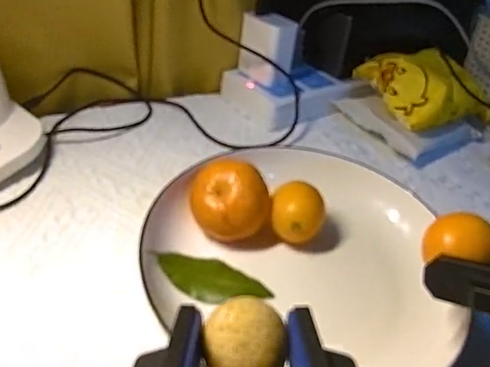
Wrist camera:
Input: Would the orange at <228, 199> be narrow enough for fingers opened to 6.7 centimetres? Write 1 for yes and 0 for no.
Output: 1
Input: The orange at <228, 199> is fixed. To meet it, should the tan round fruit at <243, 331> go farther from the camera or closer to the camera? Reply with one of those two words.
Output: farther
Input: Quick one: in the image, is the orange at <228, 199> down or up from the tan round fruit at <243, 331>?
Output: up
